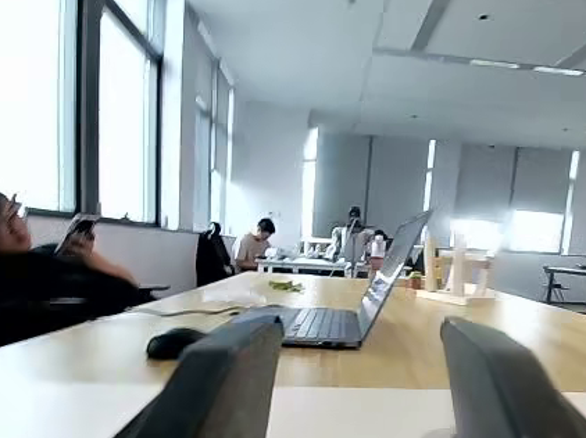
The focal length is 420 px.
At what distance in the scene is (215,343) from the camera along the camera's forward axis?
7.5 centimetres

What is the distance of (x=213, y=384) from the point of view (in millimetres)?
64

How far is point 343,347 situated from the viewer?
0.492 m

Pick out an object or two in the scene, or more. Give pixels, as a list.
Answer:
- dark mouse (177,340)
- open laptop (342,316)

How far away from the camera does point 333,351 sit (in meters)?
0.478

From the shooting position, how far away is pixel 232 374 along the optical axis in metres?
0.068

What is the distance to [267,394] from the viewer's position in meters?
0.087
